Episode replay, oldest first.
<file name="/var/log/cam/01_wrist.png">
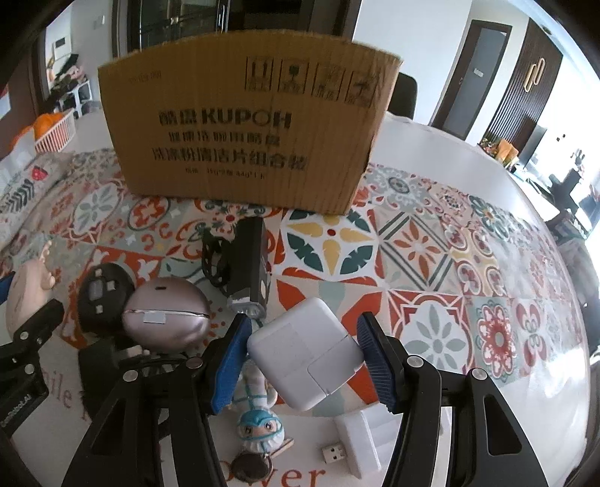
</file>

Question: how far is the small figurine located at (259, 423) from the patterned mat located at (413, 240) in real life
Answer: approx. 205 millimetres

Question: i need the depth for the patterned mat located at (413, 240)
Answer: approx. 213 millimetres

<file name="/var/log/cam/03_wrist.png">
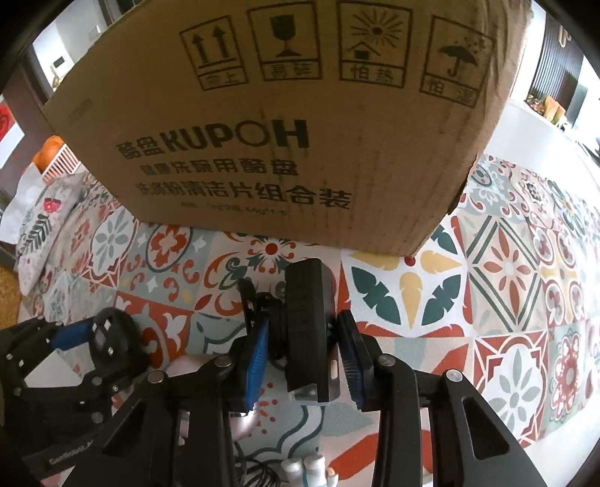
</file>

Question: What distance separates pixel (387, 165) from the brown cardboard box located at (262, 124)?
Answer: approx. 44 millimetres

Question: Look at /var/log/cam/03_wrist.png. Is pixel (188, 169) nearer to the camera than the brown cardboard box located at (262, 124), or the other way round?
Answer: the brown cardboard box located at (262, 124)

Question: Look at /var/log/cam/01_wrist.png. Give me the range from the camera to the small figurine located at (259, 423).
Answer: approx. 92 millimetres

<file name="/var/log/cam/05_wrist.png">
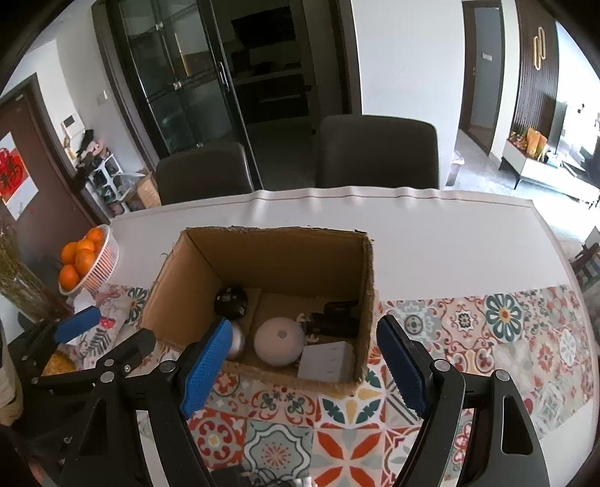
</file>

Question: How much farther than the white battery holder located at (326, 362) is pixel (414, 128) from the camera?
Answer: approx. 295 millimetres

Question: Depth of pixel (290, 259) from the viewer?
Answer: approx. 277 millimetres

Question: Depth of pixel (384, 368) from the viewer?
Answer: approx. 273 millimetres

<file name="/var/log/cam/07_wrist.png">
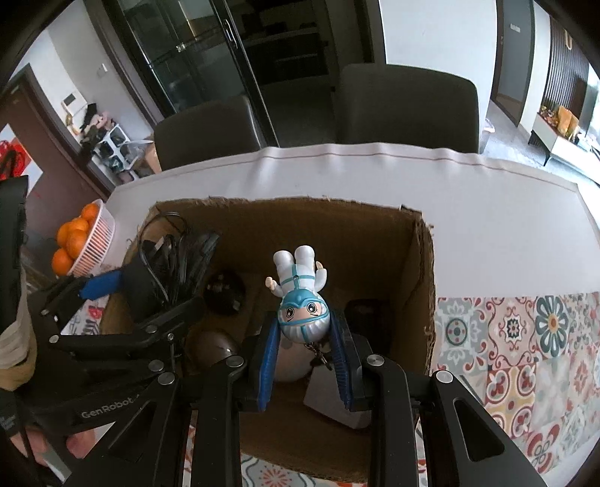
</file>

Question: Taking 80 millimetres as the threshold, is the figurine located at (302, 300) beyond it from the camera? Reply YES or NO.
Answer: YES

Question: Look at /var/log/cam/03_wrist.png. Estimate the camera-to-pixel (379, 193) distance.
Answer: approx. 85 millimetres

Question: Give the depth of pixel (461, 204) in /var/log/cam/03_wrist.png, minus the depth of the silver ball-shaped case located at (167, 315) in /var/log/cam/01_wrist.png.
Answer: 39 millimetres

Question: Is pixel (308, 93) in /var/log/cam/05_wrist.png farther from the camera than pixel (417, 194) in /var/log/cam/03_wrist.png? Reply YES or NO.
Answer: YES

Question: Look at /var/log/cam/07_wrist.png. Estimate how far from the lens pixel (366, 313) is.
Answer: approx. 216 millimetres

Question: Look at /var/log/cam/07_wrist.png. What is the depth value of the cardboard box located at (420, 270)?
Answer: approx. 121 millimetres

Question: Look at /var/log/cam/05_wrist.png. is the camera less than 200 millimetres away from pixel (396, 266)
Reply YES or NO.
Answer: NO

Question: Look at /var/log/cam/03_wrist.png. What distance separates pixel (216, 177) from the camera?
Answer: approx. 98 millimetres

